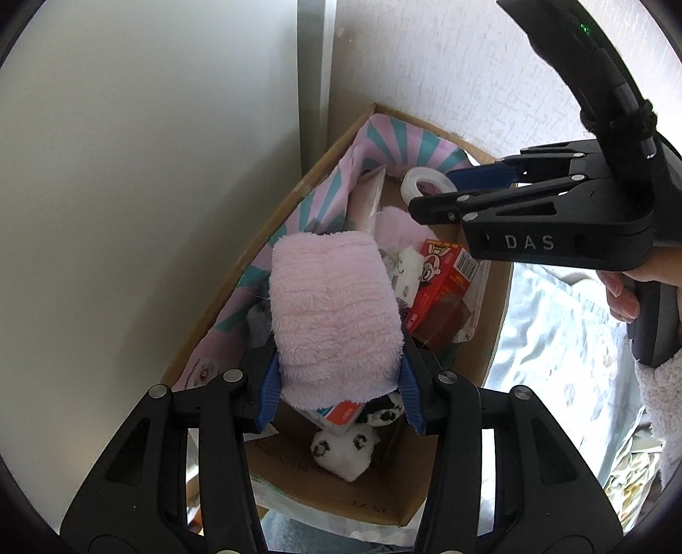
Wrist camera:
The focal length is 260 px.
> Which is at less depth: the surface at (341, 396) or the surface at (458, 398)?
The surface at (458, 398), by the look of it.
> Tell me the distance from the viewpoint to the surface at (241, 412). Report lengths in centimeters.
It's about 6.6 centimeters away.
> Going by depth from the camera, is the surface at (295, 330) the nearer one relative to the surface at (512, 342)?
yep
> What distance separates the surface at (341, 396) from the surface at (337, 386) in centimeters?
Looks like 0.7 centimeters.
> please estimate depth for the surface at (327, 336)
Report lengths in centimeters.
That's 10.0 centimeters.
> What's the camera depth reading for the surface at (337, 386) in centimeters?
About 9.9 centimeters from the camera.
